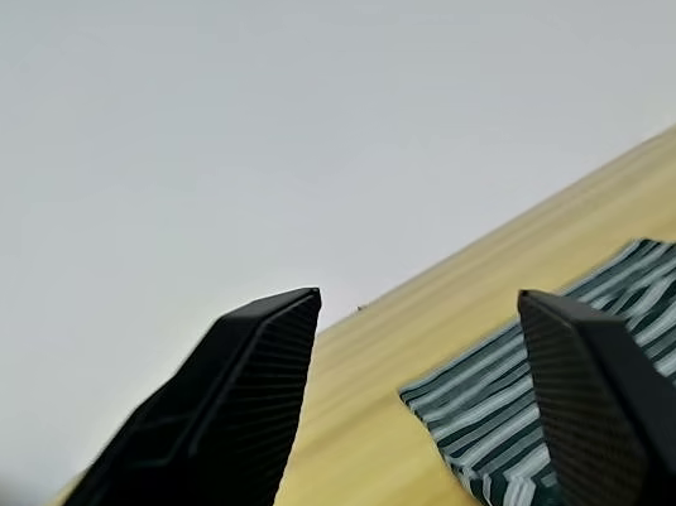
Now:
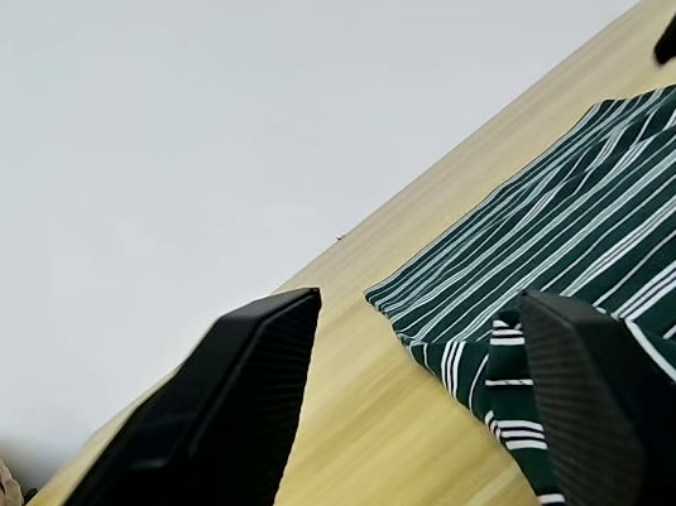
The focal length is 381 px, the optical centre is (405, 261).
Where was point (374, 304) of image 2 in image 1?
[409, 405]
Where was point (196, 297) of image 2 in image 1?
hidden
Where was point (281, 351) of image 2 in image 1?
on the gripper
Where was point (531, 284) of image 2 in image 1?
hidden
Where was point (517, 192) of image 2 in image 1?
hidden
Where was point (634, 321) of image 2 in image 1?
out of view
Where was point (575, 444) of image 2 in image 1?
on the gripper
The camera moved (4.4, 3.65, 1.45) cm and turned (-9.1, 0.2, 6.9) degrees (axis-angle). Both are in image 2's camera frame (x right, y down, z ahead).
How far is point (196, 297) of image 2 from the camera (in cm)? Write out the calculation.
In image 1: hidden, so can't triangulate
Estimated depth ≈ 69.4 cm
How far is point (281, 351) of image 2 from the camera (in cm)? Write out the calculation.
In image 1: it moves with the camera, so can't triangulate
Estimated depth ≈ 7.7 cm
